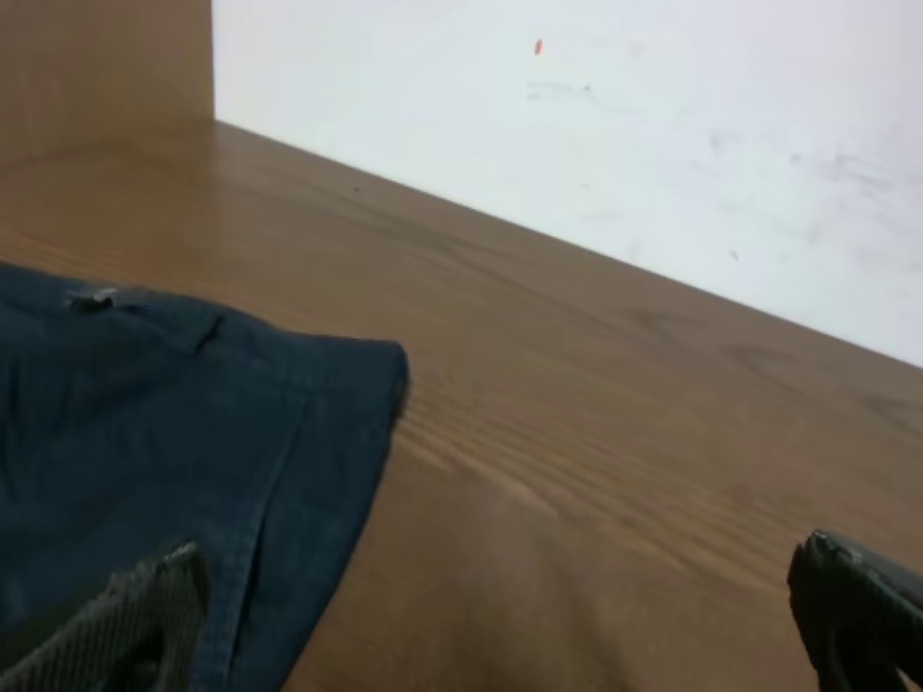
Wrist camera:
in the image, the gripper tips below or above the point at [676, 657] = above
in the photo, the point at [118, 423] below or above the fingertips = above
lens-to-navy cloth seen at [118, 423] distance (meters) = 0.30
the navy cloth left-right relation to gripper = left
